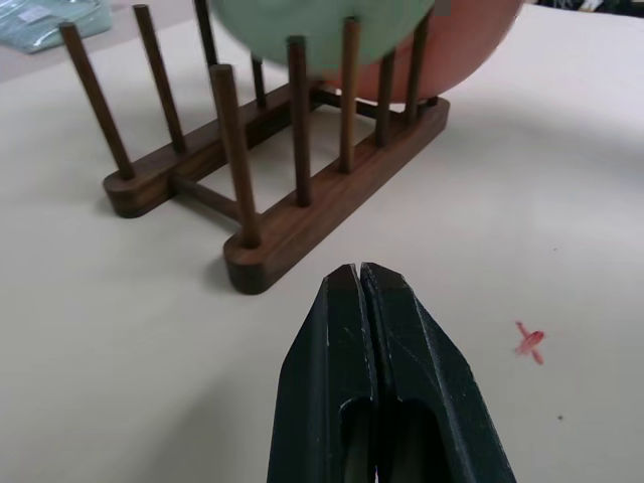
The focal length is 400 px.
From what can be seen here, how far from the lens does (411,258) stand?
0.198m

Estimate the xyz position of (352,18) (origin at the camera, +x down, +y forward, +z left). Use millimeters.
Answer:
(-99, 173, -14)

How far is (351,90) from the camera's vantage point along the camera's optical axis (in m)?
0.188

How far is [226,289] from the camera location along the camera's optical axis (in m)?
0.183

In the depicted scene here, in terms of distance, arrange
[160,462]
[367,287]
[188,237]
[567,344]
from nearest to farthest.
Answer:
[367,287]
[160,462]
[567,344]
[188,237]

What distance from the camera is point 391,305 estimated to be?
0.250 feet

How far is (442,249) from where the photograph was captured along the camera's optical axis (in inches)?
7.95

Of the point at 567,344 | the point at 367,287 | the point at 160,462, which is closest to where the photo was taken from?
the point at 367,287

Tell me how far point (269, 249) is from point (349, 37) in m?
0.099

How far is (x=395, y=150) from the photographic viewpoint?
0.791 feet

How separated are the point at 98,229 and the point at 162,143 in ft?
0.303

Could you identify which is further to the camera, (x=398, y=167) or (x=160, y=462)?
(x=398, y=167)

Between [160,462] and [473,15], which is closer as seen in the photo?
[160,462]

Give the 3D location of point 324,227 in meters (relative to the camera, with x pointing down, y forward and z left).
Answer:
(-0.008, 0.204, -0.002)

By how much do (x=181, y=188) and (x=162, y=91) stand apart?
0.054 metres

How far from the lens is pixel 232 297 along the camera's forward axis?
180 mm

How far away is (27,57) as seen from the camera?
41.7 centimetres

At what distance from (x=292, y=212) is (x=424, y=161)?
0.113 metres

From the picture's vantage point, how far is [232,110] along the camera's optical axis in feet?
0.444

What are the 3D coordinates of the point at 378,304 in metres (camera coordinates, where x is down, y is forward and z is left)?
(0.012, 0.077, -0.011)

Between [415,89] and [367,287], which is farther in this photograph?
[415,89]

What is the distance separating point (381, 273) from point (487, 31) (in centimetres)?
20.3

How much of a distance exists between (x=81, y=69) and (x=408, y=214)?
0.176 metres
